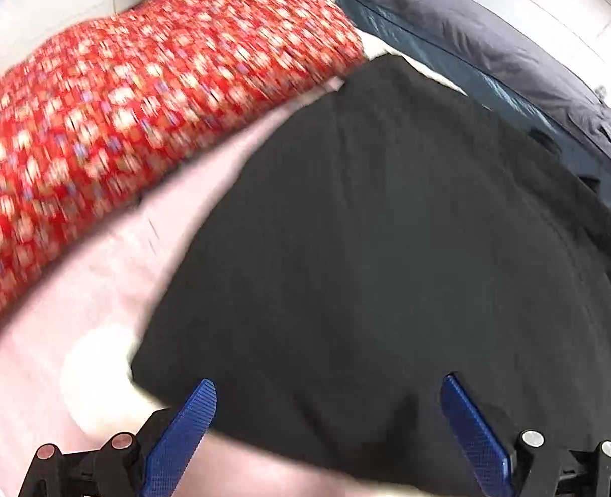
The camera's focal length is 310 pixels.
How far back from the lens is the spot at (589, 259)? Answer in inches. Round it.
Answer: 8 inches
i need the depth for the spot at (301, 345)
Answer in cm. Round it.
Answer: 15 centimetres
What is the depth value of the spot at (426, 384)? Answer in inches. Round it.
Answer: 6 inches
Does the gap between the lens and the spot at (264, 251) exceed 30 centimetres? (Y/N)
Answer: N
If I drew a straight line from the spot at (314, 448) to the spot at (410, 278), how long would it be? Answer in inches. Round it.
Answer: 4 inches
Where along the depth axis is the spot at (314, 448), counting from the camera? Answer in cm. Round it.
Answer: 13 centimetres
